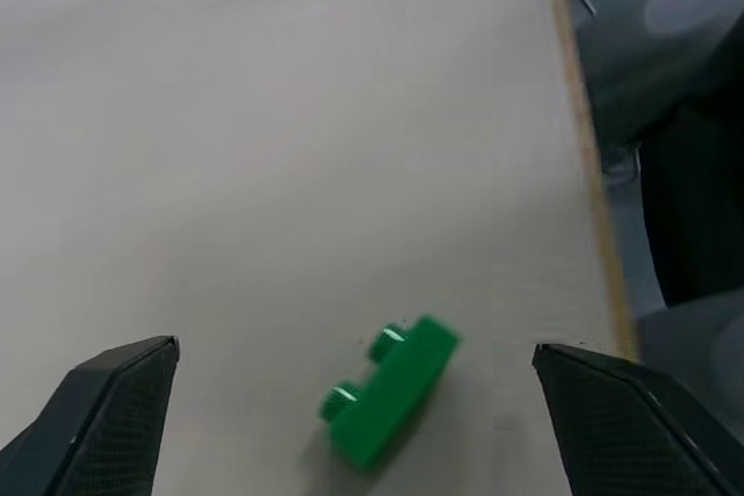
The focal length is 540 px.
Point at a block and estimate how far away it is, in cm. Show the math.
Pixel: (365, 416)
Edge pixels: (338, 451), (433, 318)
Apparent size = √((433 - 338)² + (451 - 318)²) = 163 px
Physical size ≈ 3.3 cm
Distance from the camera = focal length × physical size / apparent size = 540 × 3.3 / 163 = 10.9 cm
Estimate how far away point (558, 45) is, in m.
0.154
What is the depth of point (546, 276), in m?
0.125
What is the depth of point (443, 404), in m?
0.115
